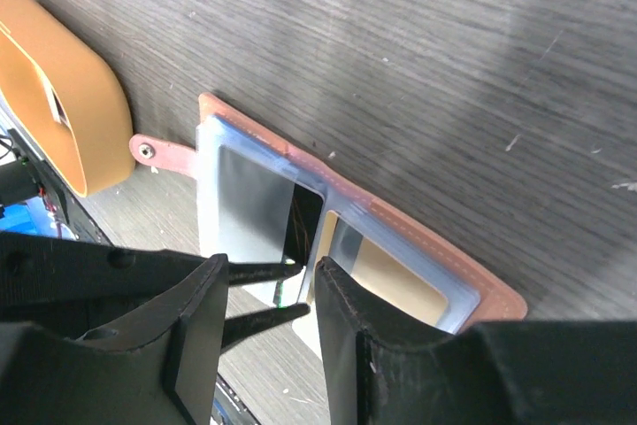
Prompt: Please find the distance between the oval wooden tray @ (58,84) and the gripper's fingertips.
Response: 17.5 cm

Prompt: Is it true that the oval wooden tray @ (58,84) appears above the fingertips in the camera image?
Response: yes

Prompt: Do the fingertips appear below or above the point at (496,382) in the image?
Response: above

